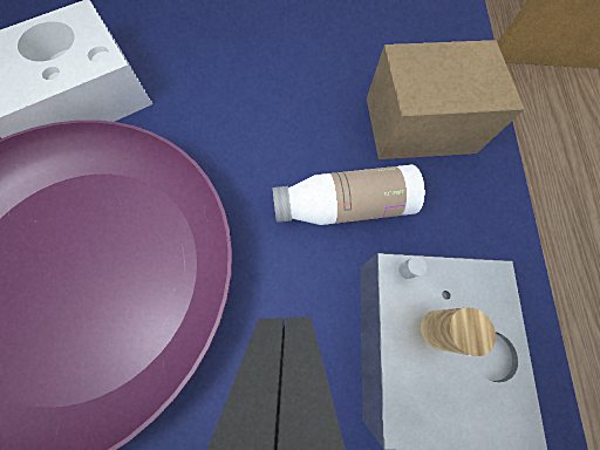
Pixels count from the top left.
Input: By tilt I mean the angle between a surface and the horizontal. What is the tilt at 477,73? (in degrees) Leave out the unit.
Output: 0
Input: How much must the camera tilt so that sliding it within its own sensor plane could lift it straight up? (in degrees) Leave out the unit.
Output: 71
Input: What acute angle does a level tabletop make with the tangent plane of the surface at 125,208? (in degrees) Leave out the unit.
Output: 0
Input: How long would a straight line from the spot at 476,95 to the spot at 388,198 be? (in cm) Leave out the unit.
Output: 11.2
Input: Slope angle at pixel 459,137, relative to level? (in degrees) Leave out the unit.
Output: 90
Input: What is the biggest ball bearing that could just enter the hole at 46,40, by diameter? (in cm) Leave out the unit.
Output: 4.9
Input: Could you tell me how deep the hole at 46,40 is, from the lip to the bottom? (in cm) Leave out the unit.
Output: 2.9
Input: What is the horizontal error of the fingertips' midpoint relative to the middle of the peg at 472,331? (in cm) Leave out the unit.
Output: 9.8
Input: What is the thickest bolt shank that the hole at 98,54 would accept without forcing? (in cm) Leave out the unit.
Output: 1.9
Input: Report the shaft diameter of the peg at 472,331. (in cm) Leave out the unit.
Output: 2.5
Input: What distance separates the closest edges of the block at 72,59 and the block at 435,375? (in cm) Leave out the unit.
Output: 26.9
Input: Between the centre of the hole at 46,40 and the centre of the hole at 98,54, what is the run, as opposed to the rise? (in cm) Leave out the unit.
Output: 5.2
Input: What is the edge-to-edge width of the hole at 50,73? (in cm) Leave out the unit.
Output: 1.5
